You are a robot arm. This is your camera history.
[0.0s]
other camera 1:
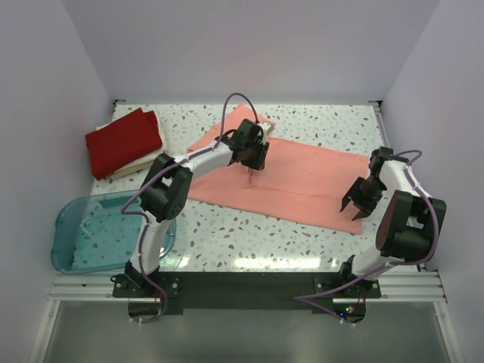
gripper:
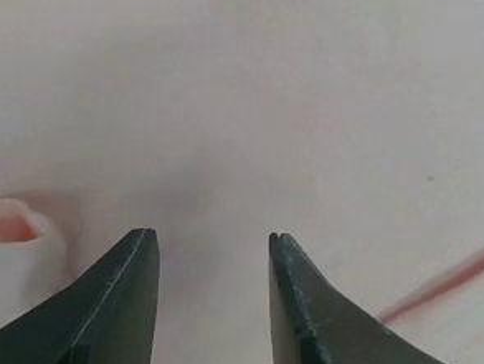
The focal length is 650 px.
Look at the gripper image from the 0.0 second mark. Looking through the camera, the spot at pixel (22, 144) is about 16.3cm away.
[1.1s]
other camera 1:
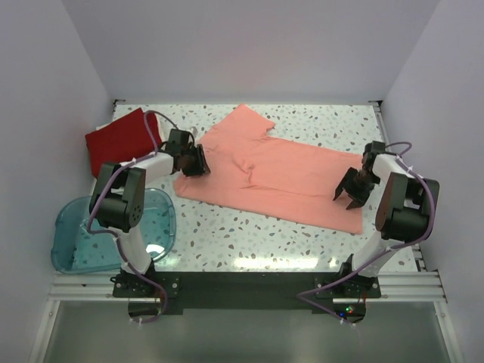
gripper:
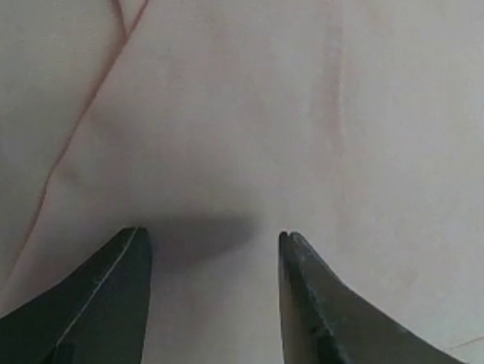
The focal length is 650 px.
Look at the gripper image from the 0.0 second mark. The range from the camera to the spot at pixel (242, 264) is 18.5cm.
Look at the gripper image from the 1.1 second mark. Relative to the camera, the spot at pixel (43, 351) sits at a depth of 8.1cm.
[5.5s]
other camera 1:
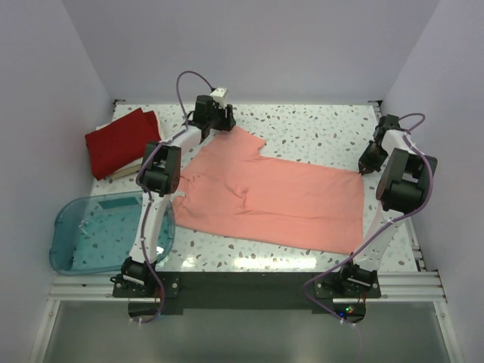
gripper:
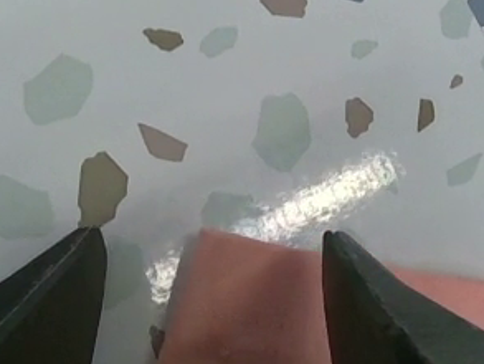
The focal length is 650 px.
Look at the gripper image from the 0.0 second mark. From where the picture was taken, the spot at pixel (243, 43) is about 17.1cm away.
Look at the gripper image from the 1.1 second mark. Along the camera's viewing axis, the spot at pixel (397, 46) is 16.5cm out.
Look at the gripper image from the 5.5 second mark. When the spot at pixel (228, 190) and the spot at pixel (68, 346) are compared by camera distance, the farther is the spot at pixel (228, 190).
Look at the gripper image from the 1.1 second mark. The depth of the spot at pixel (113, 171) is 14.6cm.
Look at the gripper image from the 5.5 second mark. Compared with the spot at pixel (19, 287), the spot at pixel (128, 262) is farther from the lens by 5.0cm.
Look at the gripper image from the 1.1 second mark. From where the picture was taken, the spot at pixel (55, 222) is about 14.5cm away.
